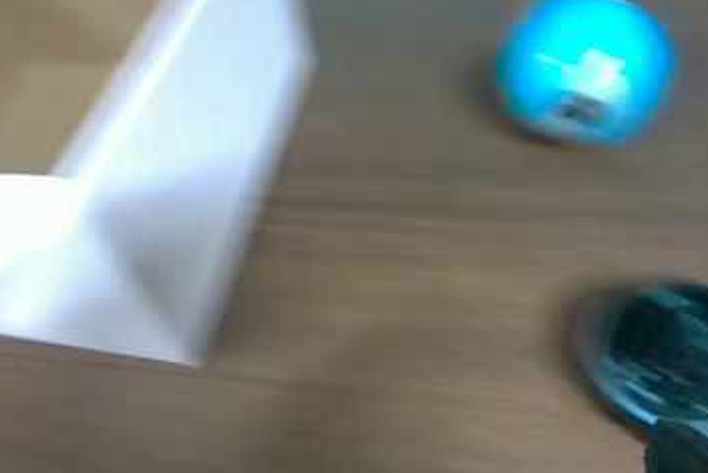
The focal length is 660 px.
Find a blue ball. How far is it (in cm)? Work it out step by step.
Pixel: (588, 53)
Endpoints: (505, 41), (662, 94)
Size in pixels = √((662 − 505)² + (94 − 41)²) = 166 px
Real size ≈ 6.4 cm
Depth = focal length × real size / size in pixels = 660 × 6.4 / 166 = 25.4 cm
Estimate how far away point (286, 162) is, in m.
0.315
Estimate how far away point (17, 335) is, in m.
0.276
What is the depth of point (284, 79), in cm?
33.5
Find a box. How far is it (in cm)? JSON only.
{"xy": [19, 107], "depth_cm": 38.5}
